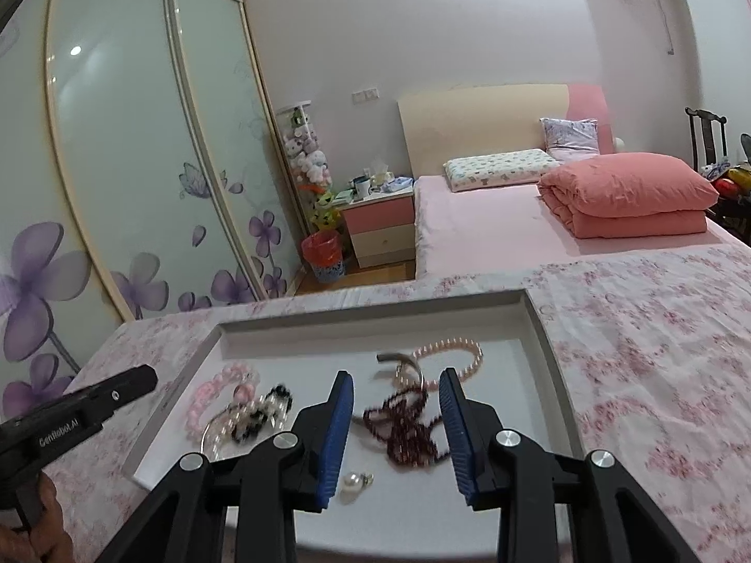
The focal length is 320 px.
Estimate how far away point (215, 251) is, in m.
1.356
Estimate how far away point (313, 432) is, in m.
0.082
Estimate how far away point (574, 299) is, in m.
0.285
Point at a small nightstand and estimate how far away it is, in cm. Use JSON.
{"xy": [381, 222], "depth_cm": 194.9}
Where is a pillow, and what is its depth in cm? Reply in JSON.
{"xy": [572, 140], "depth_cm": 167.0}
